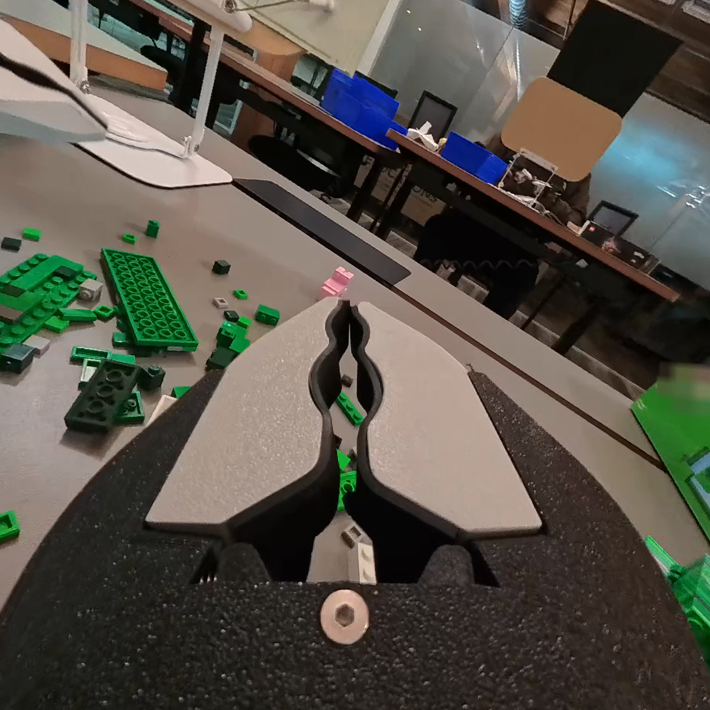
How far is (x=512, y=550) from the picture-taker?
0.205ft

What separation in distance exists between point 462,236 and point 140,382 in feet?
6.223

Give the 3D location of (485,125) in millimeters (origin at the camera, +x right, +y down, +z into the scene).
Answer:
(1139, -2003, 3463)

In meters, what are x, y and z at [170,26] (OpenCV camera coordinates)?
(-0.826, -1.479, 1.746)

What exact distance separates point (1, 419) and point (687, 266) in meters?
4.214

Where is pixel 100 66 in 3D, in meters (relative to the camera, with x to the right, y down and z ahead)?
(-0.363, -0.413, 0.556)

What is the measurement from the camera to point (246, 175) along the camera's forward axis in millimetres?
558

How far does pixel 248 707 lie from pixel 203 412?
0.167 feet

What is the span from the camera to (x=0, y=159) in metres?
0.293

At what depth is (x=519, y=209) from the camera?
1473mm

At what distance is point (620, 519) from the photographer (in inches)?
2.62

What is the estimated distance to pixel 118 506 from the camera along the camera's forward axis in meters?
0.066

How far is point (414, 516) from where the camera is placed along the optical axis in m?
0.067

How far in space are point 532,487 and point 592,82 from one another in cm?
168.3

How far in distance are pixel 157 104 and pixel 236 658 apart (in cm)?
79.4

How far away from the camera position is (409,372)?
0.313ft

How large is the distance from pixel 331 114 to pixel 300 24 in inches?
64.65

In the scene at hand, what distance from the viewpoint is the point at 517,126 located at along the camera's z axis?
1444mm
